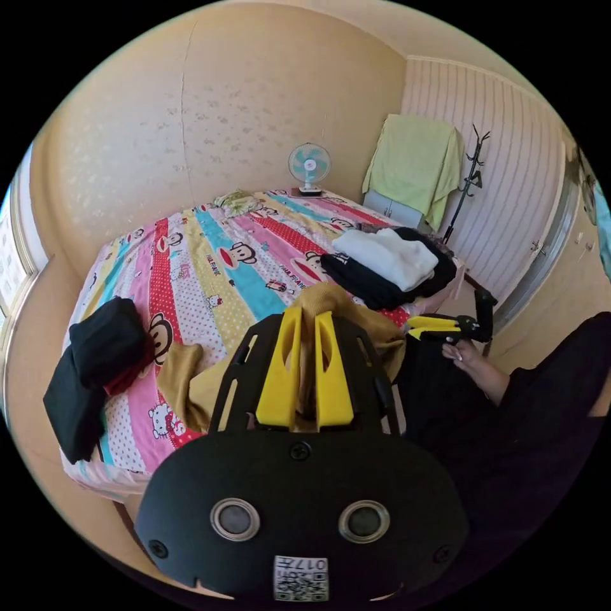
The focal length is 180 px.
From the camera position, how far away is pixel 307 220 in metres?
1.14

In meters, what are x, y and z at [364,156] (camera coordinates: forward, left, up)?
(1.799, -0.767, 2.087)

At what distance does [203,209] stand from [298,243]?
3.507 feet

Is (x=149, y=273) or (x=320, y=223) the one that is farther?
(x=320, y=223)

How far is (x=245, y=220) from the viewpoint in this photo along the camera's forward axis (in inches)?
44.41

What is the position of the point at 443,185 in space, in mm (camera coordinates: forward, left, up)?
(1409, -1604, 1486)

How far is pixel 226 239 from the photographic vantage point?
0.94 m

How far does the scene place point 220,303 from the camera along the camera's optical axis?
0.62 metres

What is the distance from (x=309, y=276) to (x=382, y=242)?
33.4cm

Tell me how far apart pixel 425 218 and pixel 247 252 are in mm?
2277

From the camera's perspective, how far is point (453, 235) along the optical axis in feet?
6.34

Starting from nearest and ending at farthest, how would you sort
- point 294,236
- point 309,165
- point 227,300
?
1. point 227,300
2. point 294,236
3. point 309,165

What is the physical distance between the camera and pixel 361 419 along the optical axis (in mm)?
61

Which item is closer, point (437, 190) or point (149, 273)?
point (149, 273)

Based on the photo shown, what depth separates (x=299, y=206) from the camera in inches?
52.48

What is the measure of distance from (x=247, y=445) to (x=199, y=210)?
1.77 metres

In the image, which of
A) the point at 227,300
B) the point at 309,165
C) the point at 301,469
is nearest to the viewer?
the point at 301,469

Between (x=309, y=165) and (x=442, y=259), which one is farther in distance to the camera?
(x=309, y=165)

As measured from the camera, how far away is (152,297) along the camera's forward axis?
611 millimetres

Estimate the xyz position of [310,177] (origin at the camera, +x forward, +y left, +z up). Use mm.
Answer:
(1469, -29, 1314)

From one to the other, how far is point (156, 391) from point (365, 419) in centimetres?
58.7

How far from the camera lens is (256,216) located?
1170mm

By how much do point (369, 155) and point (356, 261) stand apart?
232.1 centimetres
